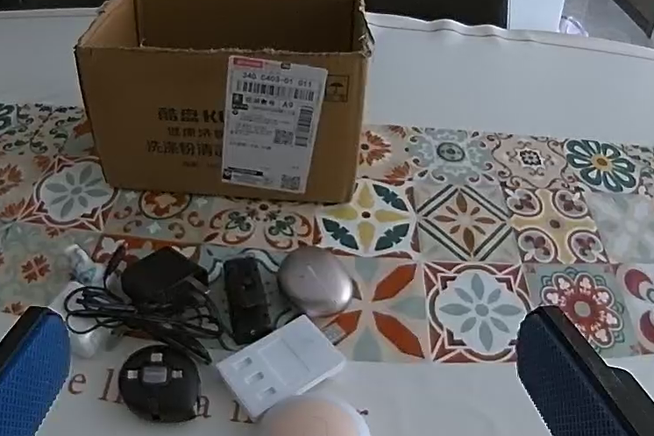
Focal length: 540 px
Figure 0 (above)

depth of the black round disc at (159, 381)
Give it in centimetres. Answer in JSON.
{"result_cm": 31.7}
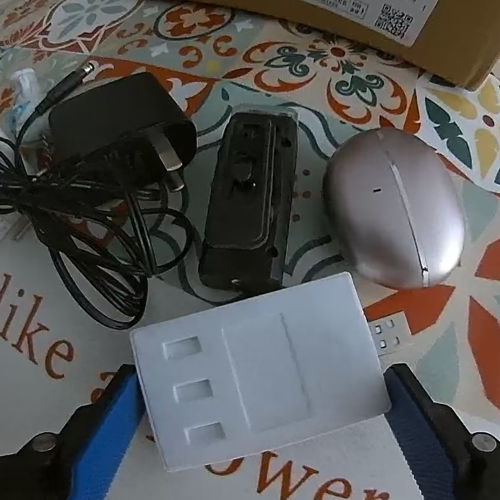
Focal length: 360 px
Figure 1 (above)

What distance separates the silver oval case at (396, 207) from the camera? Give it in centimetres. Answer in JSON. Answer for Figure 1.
{"result_cm": 10.9}
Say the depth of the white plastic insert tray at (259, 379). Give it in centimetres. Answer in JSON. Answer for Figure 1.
{"result_cm": 10.6}
